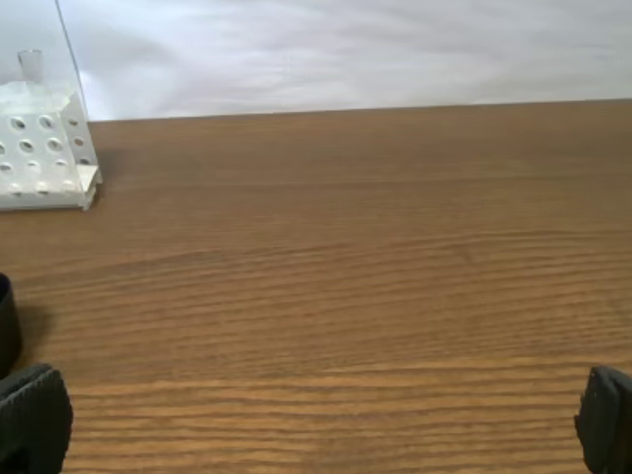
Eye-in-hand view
[request] Estimate depth: the spot at (608, 81). Answer in cm. Just the number.
[reply] 61.5
[request] Estimate depth: the spot at (431, 226). Answer in cm. Just the number.
[reply] 42.3
[request] Estimate depth: the spot at (49, 43). Answer in cm. Just the number.
[reply] 55.1
[request] Estimate depth: the spot at (393, 284). Answer in cm. Just the number.
[reply] 36.6
[request] Estimate depth: the spot at (182, 343). Answer in cm. Just the number.
[reply] 32.7
[request] Estimate depth: the spot at (408, 135). Answer in cm. Just the number.
[reply] 55.6
